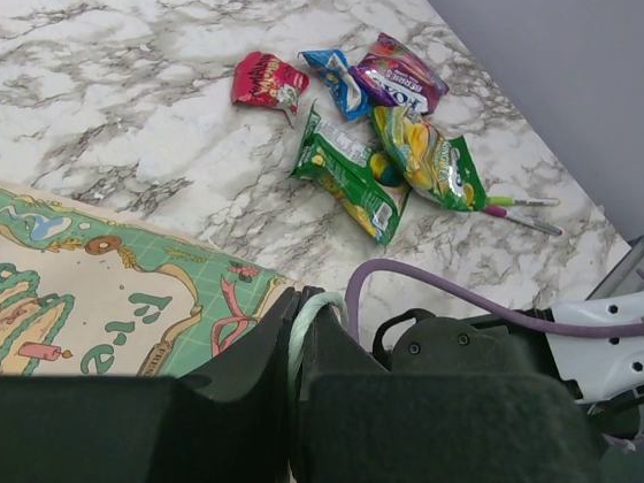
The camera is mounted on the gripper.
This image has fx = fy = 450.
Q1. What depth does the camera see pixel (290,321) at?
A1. Around 4.3 in.

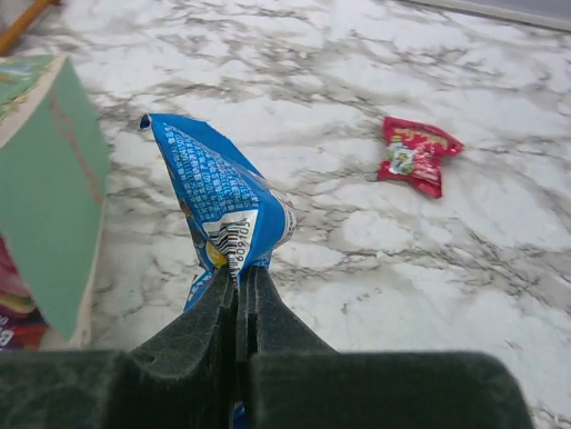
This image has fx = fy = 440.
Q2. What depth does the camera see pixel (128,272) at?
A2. Around 15.6 in.

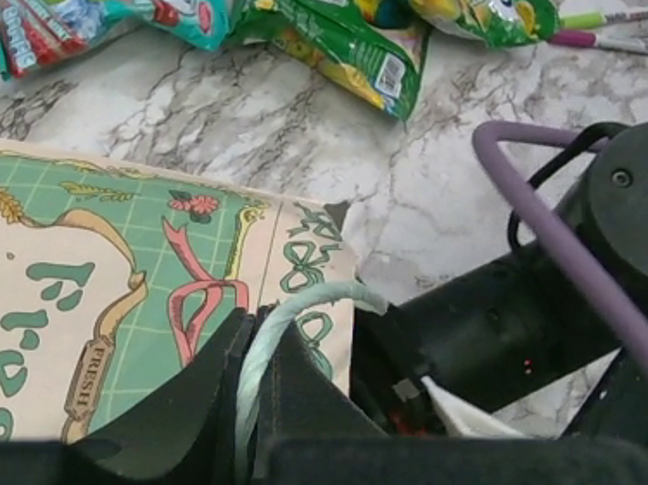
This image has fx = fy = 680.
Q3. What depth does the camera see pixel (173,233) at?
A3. Around 10.2 in.

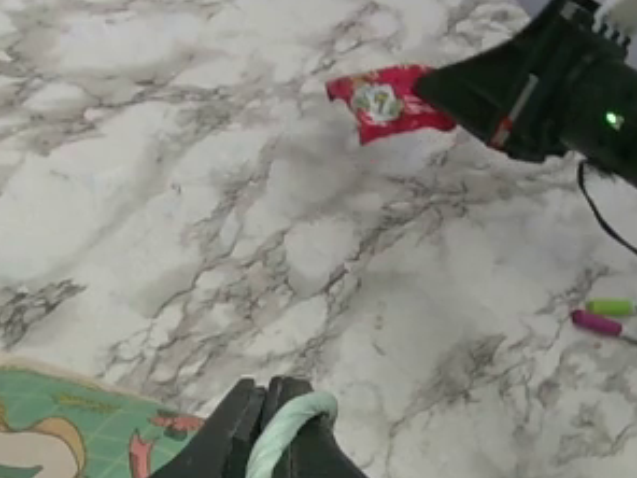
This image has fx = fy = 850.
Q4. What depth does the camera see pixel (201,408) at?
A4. Around 19.9 in.

